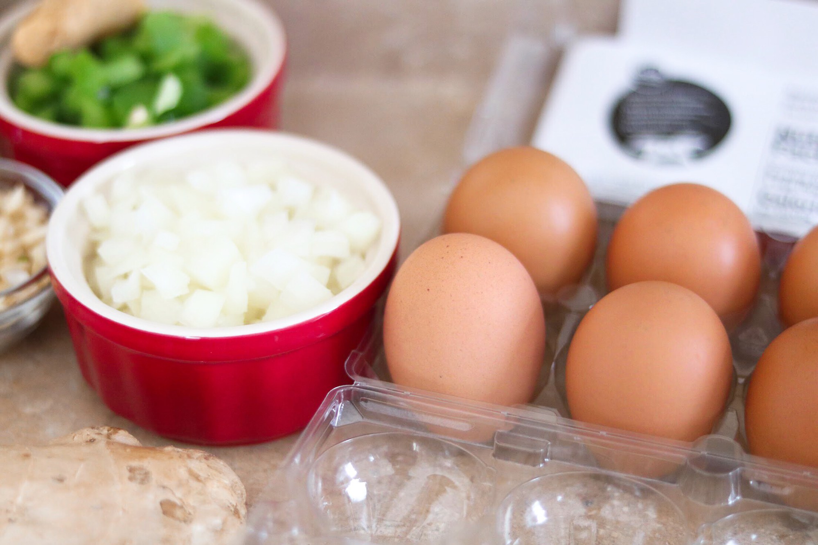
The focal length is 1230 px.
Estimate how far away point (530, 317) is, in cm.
30.0
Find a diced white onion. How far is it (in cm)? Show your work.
Pixel: (222, 243)
Edge pixels: (91, 243), (376, 236)
Size in pixels = sqrt((376 - 91)^2 + (243 - 236)^2) = 285 px
Actual size: about 7.7 cm
Depth = focal length * actual size / size in pixels = 1230 * 7.7 / 285 = 33.2 cm
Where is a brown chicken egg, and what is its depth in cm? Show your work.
Pixel: (465, 321)
Edge pixels: (415, 251), (523, 401)
Size in pixels = sqrt((523 - 415)^2 + (401 - 251)^2) = 185 px
Actual size: about 4.5 cm
Depth = focal length * actual size / size in pixels = 1230 * 4.5 / 185 = 29.9 cm
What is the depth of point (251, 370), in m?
0.307
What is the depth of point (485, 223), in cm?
32.3
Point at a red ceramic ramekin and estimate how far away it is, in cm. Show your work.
Pixel: (218, 357)
Edge pixels: (83, 374), (397, 229)
Size in pixels = sqrt((397 - 83)^2 + (374 - 229)^2) = 346 px
Actual size: about 8.9 cm
Depth = focal length * actual size / size in pixels = 1230 * 8.9 / 346 = 31.6 cm
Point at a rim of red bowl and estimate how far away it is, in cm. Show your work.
Pixel: (200, 146)
Edge pixels: (46, 237), (397, 205)
Size in pixels = sqrt((397 - 46)^2 + (237 - 205)^2) = 352 px
Actual size: about 9.9 cm
Depth = focal length * actual size / size in pixels = 1230 * 9.9 / 352 = 34.6 cm
